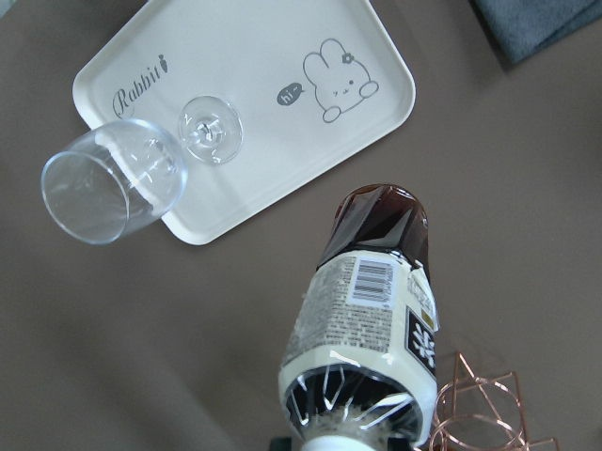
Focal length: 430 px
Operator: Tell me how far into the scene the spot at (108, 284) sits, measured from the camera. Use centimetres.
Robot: 57.8
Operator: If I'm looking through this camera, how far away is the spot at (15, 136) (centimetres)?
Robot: 51.5
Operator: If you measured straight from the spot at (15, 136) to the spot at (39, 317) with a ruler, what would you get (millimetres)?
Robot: 273
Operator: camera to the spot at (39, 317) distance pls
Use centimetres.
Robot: 63.6
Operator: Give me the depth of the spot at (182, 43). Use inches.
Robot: 16.7
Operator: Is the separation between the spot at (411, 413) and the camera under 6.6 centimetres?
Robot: no
